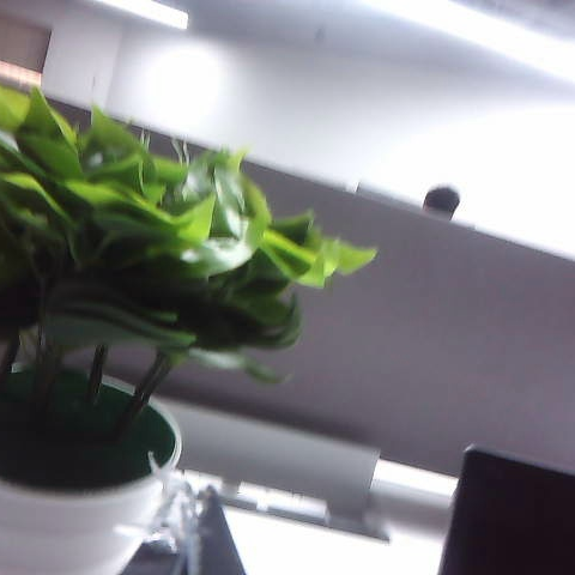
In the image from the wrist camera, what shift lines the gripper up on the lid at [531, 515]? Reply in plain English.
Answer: Roughly 15.6 cm to the right and 16.2 cm down.
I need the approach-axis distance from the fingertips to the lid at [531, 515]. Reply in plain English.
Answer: It's 12.9 cm.
